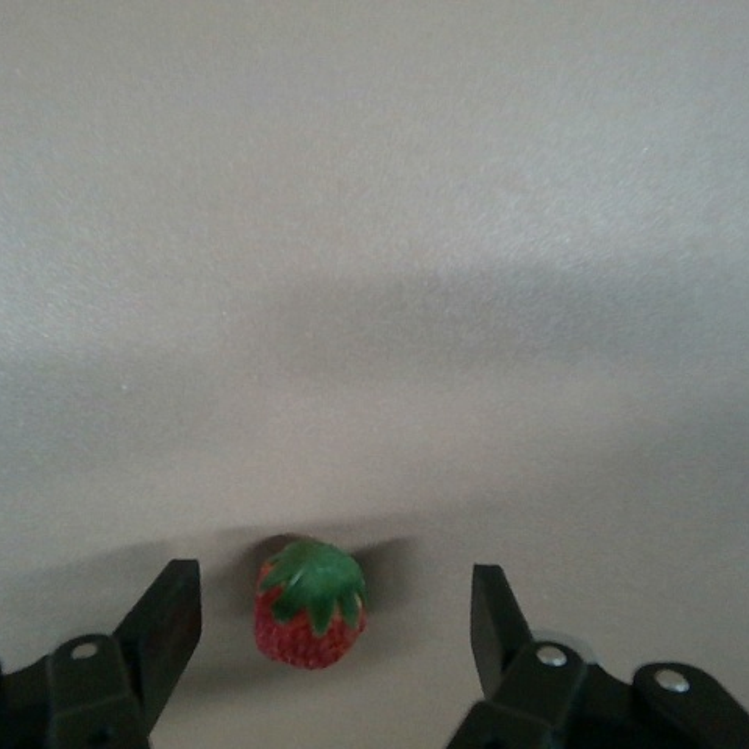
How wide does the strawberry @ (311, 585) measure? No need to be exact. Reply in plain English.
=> The strawberry @ (311, 585) measures 3 centimeters across.
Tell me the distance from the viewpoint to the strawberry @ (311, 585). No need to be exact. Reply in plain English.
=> The distance from the camera to the strawberry @ (311, 585) comes out to 16 centimeters.
